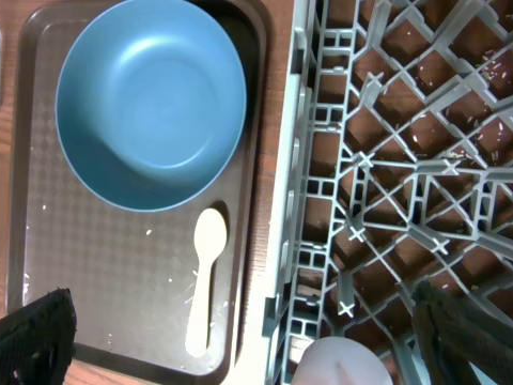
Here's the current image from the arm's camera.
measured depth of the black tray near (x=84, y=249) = 40.8 centimetres
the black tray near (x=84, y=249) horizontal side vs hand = Left
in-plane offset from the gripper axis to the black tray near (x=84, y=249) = Left by 18.1 centimetres and down by 16.1 centimetres
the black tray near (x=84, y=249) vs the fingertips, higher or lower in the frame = Higher
